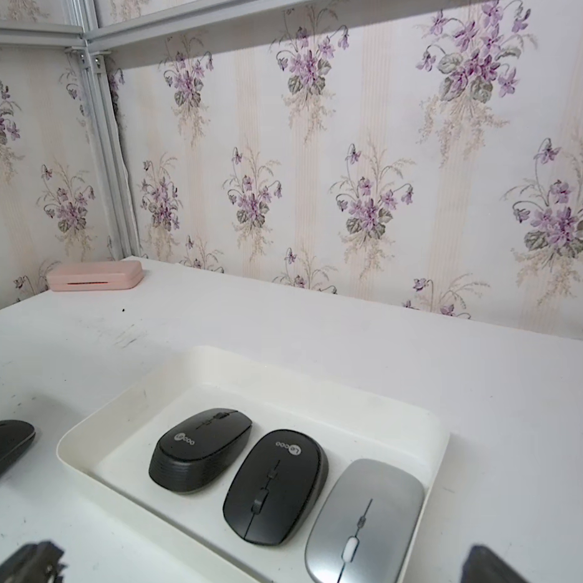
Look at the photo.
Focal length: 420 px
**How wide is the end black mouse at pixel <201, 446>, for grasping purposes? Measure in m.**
The real width of the end black mouse at pixel <201, 446> is roughly 0.054 m.

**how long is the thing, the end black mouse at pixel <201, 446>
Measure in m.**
The maximum extent of the end black mouse at pixel <201, 446> is roughly 0.090 m.

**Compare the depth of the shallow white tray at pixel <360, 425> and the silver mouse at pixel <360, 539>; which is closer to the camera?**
In the depth comparison of the shallow white tray at pixel <360, 425> and the silver mouse at pixel <360, 539>, the closer one is the silver mouse.

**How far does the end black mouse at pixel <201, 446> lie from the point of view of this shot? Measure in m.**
The end black mouse at pixel <201, 446> has a depth from the camera of 0.345 m.

